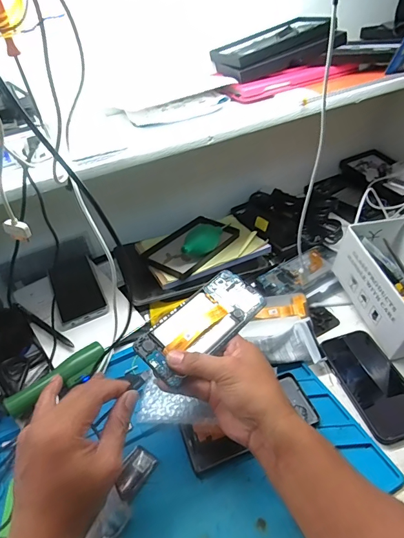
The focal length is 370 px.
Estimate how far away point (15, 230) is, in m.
0.327
